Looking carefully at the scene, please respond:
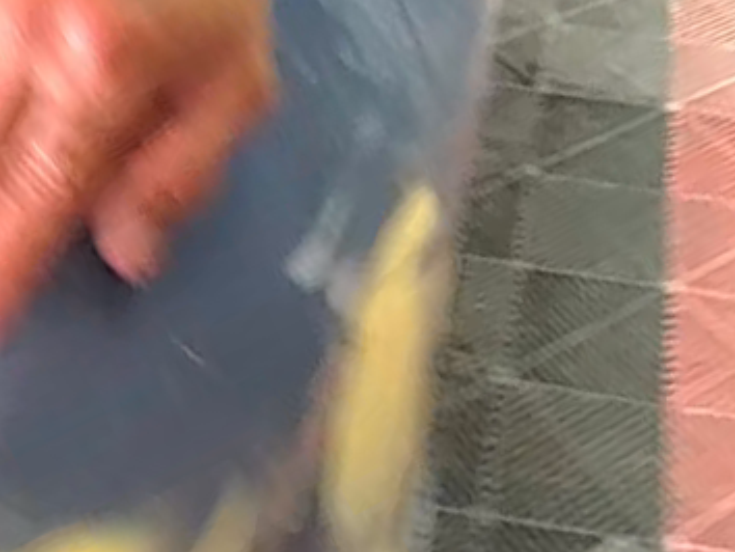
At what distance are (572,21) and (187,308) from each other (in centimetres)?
171.3

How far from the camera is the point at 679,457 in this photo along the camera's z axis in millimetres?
1343

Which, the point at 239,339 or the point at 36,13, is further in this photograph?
the point at 239,339

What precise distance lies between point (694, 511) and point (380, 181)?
3.013 ft

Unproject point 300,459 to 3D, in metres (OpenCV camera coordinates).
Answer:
(-0.025, 0.067, 0.430)

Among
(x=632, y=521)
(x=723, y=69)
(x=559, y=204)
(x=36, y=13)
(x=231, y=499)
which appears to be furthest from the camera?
(x=723, y=69)

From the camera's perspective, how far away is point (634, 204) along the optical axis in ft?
5.481

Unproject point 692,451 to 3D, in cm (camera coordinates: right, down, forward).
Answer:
(37.7, 20.3, 135.2)

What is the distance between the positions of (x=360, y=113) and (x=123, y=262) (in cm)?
15.5

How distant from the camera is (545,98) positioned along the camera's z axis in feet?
5.928

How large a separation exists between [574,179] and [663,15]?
512 millimetres

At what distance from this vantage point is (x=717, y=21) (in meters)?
2.034

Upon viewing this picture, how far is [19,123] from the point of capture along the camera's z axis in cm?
33.3

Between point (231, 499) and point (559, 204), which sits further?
point (559, 204)

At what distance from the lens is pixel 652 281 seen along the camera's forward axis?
1.545 metres

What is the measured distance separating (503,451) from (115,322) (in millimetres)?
1004

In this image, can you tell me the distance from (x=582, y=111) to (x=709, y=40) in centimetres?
33.6

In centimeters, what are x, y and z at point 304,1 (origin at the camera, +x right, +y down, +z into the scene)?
(-2.4, -10.3, 45.2)

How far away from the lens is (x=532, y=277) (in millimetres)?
1529

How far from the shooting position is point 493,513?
1.263 meters

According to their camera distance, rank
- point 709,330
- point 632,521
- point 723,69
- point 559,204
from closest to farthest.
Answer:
point 632,521, point 709,330, point 559,204, point 723,69

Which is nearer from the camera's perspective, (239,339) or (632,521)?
(239,339)

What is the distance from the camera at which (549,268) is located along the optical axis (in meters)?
1.547
